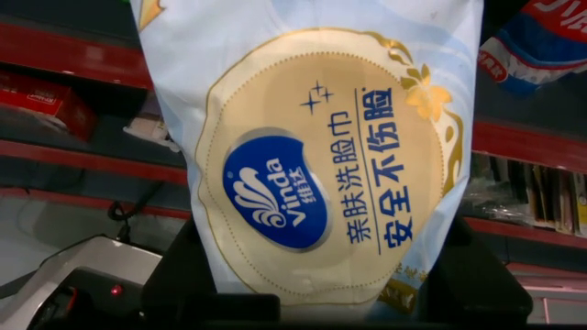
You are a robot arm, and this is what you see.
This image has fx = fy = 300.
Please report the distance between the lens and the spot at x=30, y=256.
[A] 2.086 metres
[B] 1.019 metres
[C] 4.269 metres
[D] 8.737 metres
B
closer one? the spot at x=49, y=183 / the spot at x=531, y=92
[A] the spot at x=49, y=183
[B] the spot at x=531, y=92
B
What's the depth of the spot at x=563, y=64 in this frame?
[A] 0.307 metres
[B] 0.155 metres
A
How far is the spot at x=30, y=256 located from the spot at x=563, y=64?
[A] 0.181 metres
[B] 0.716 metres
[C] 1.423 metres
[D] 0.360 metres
C
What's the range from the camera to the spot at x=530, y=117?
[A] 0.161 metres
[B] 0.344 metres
B
